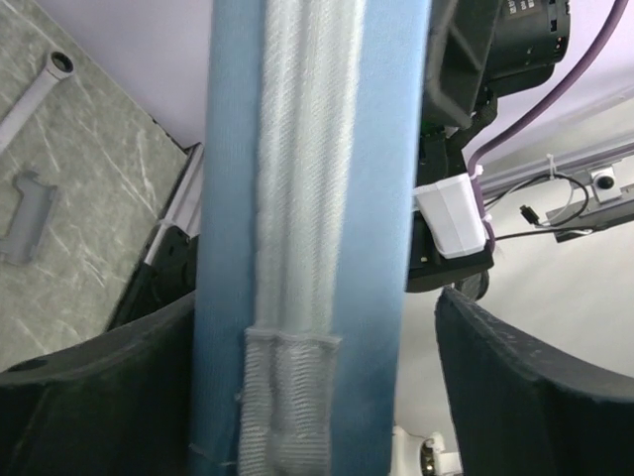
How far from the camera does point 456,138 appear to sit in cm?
30.5

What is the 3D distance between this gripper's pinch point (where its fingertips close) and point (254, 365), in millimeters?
56

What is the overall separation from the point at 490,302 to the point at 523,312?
0.12 metres

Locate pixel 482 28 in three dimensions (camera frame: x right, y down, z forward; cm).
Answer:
(6.5, -8.2, 16.2)

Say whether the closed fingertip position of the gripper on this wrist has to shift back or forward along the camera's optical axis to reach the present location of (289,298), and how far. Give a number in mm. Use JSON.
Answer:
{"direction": "back", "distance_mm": 54}

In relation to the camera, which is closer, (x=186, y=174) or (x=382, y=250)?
(x=382, y=250)

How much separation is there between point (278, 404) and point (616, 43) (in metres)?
0.79

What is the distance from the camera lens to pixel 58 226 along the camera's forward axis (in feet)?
1.72

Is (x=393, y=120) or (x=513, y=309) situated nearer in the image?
(x=393, y=120)

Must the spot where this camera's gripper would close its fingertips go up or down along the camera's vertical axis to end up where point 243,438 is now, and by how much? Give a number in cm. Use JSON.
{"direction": "down", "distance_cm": 2.8}

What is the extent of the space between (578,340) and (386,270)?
1661 mm

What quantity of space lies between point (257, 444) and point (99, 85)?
668 millimetres

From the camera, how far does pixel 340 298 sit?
96 millimetres

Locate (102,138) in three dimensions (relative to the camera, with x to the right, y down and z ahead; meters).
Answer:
(-0.296, -0.138, 0.614)

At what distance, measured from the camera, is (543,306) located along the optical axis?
132.4 cm

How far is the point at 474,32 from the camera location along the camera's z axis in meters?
0.16

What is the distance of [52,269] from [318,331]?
1.659ft

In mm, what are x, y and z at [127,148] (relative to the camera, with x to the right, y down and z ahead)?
(-276, -131, 646)

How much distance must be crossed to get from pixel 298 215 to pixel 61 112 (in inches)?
23.50

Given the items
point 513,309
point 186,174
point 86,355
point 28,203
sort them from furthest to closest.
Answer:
point 513,309 → point 186,174 → point 28,203 → point 86,355

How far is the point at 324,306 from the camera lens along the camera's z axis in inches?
3.77

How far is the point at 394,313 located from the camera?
9.8 cm

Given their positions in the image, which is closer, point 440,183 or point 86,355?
point 86,355

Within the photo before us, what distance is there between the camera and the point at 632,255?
1097 mm

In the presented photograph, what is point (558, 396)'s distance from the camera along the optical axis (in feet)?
0.20

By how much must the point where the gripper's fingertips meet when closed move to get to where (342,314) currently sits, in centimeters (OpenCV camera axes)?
(0.0, -0.1, -5.2)

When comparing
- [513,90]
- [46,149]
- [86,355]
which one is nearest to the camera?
[86,355]
